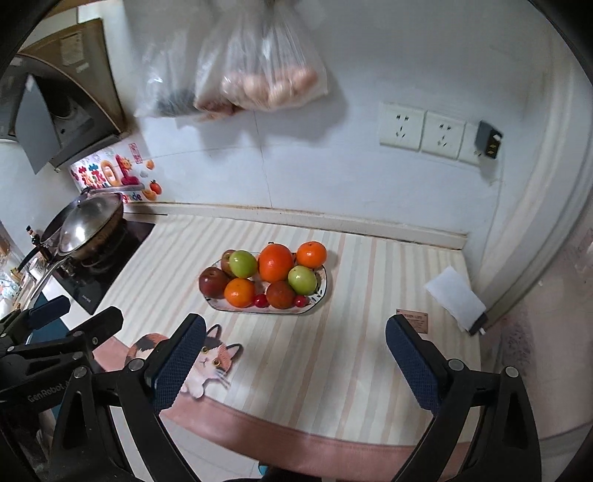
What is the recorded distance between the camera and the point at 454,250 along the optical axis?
0.526m

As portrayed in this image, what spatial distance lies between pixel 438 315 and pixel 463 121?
408mm

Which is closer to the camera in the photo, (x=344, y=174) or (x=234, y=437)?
(x=234, y=437)

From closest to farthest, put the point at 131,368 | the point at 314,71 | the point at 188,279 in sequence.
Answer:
the point at 131,368 < the point at 314,71 < the point at 188,279

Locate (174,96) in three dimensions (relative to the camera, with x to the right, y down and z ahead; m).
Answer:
(-0.227, -0.293, 0.313)

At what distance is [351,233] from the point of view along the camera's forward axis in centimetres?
60.2

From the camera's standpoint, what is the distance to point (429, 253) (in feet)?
1.733

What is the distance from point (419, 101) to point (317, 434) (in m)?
0.618

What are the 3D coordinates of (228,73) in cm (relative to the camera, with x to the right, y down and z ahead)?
(-11.4, -30.6, 29.3)

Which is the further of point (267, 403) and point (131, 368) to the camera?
point (267, 403)

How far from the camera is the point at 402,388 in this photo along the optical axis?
0.325 metres

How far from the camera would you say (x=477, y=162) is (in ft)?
1.146

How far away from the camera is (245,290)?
0.444 meters

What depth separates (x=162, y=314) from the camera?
474mm

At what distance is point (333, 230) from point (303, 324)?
0.280 metres

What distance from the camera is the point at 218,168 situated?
57.1cm

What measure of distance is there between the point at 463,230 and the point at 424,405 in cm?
59.5

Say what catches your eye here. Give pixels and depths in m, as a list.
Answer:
- fruit plate [321, 293]: 0.457 m
- worktop [371, 334]: 0.409 m
